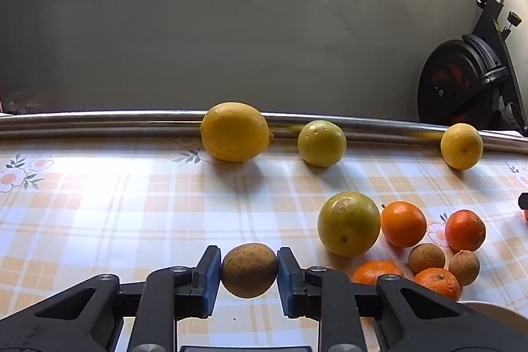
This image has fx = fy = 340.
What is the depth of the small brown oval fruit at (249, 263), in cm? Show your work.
Physical size ≈ 2.3 cm
Edge pixels: (249, 243), (249, 298)
Size in the image = 298 - 243 = 55 px
Depth = focal length · physical size / size in the image = 340 · 2.3 / 55 = 14.2 cm
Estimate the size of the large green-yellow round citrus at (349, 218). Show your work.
Physical size ≈ 4.7 cm
Edge pixels: (349, 191), (349, 257)
Size in the image = 257 - 191 = 66 px
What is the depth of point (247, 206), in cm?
27.4
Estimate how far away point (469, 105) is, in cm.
101.2
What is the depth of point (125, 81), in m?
1.288
